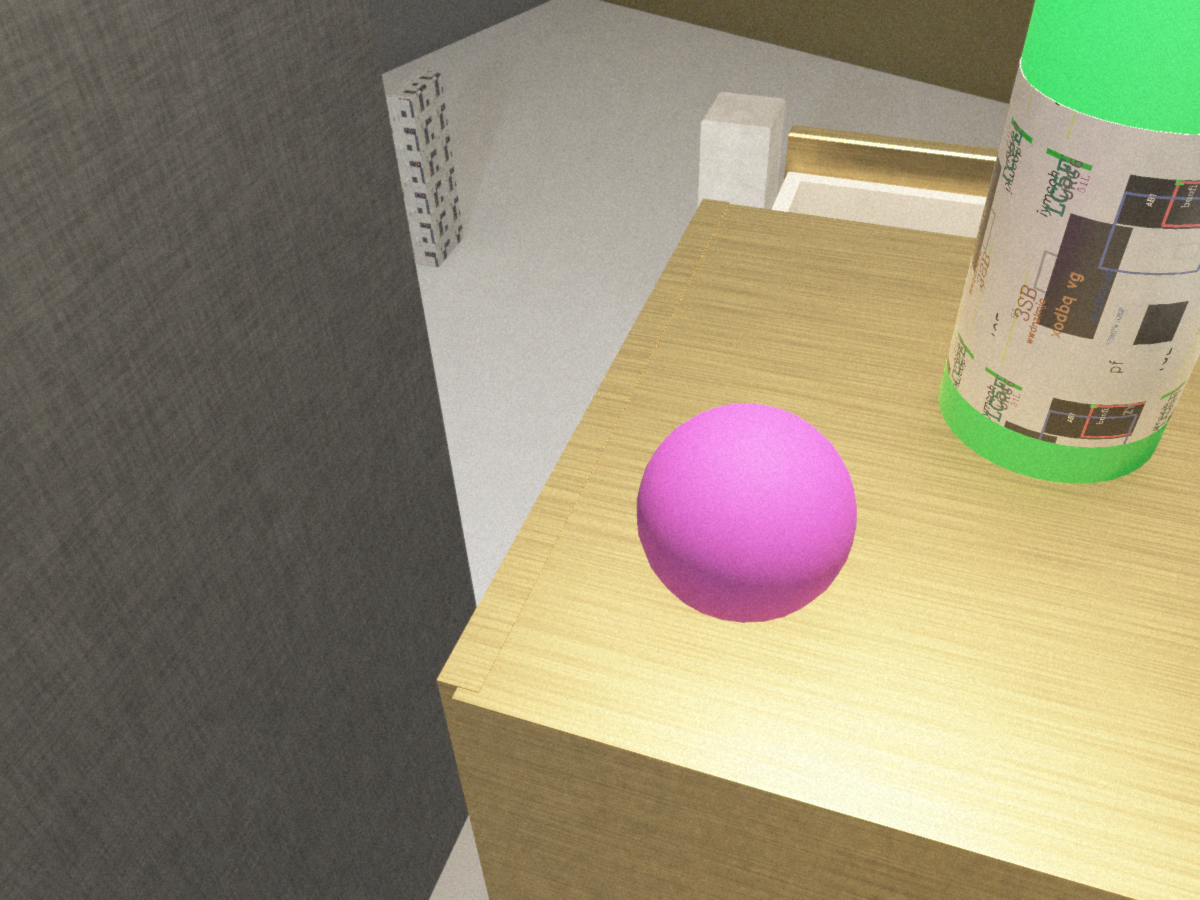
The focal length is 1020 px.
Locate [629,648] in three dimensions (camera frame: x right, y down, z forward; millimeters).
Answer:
(8, 53, 270)

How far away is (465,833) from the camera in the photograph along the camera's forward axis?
155.1 cm

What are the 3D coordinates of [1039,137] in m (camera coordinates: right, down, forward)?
(0.111, -0.079, 0.258)

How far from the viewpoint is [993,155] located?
497 millimetres

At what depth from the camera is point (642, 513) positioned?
0.26m

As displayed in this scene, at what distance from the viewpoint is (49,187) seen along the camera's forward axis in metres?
0.60

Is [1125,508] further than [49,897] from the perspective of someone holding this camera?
No

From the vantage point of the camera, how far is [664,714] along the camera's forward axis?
0.834 feet

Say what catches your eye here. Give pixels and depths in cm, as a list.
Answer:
- ball (746, 513): 23.7 cm

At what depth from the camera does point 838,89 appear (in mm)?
3510

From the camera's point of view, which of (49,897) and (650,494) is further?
(49,897)

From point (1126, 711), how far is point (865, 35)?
374.2 centimetres

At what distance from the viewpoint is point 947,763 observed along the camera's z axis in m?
0.24

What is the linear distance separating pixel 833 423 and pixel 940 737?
117 mm

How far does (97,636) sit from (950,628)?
0.63 m

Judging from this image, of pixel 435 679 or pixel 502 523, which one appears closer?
pixel 435 679

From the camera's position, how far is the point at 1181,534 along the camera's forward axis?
0.961 feet

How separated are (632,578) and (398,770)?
108.3 centimetres
